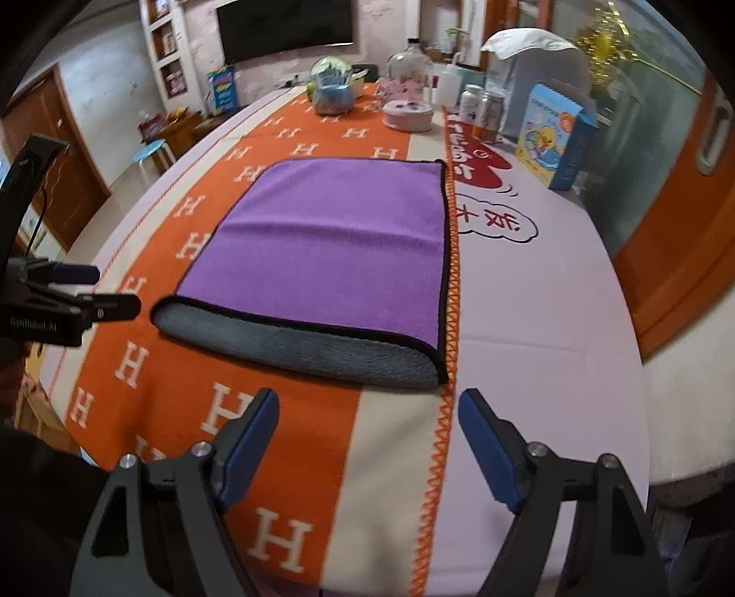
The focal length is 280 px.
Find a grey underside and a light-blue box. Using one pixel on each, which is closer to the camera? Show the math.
Grey underside: pixel (317, 353), depth: about 22.0 cm
Light-blue box: pixel (560, 121), depth: about 29.5 cm
Compare the depths: 22.0 < 29.5
Closer: grey underside
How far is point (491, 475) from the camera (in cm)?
8.2
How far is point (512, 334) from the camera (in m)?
0.247
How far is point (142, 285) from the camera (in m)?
0.287
